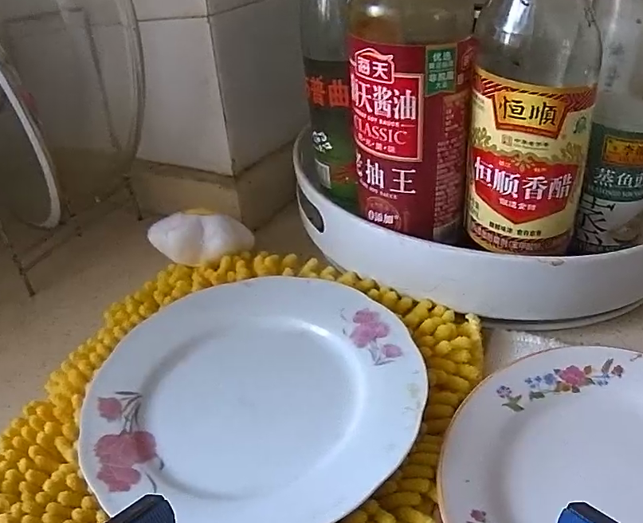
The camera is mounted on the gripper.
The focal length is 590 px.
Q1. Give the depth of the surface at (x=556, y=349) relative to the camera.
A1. 29.9 centimetres.

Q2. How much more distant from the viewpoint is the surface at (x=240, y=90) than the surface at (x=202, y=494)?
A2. Close to 18.0 centimetres.

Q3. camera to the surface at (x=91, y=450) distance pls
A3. Estimated at 26.7 centimetres.

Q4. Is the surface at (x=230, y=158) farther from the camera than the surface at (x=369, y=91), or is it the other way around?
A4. The more distant is the surface at (x=230, y=158).

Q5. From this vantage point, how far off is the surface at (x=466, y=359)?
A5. 30.1 centimetres.

